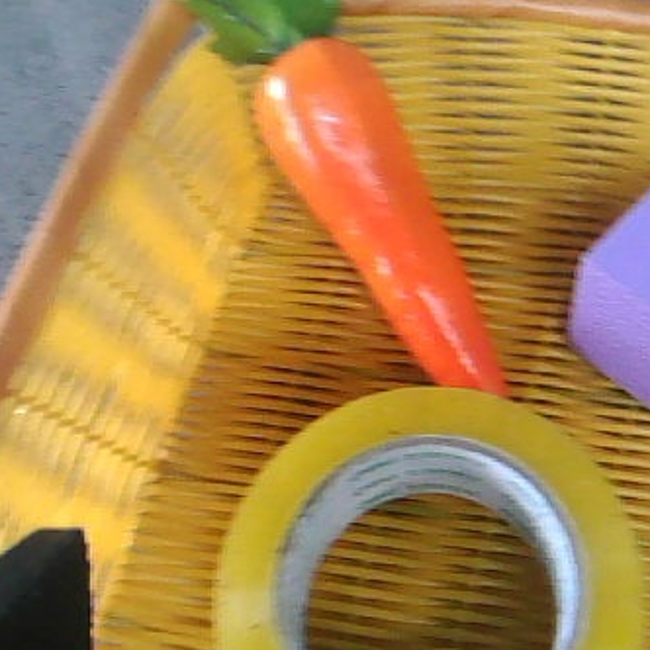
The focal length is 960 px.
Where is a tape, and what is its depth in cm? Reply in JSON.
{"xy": [408, 441], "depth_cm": 26.8}
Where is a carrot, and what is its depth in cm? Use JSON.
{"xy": [329, 122], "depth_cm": 30.4}
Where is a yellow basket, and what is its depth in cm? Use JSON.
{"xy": [181, 322], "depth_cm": 32.2}
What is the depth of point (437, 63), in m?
0.328
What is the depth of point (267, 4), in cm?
30.9
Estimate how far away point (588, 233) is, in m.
0.342
